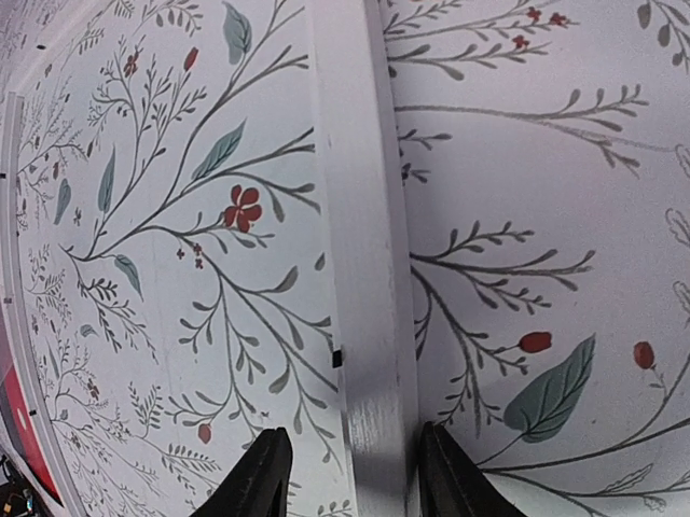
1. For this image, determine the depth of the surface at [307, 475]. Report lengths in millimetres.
113 millimetres or so.
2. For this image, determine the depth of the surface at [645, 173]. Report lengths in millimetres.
67 millimetres or so.
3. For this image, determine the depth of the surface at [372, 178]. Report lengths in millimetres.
86 millimetres or so.
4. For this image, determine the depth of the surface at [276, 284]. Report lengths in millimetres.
111 millimetres or so.
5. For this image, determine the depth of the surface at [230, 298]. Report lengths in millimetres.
119 millimetres or so.
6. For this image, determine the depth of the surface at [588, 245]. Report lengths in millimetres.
75 millimetres or so.
